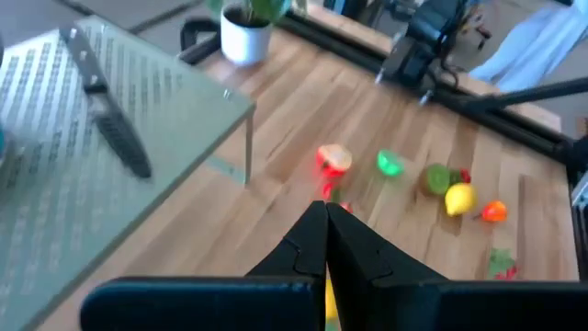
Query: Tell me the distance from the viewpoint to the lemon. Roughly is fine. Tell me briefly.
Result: The range from the camera to the lemon is 44cm.
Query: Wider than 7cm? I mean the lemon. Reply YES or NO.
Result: NO
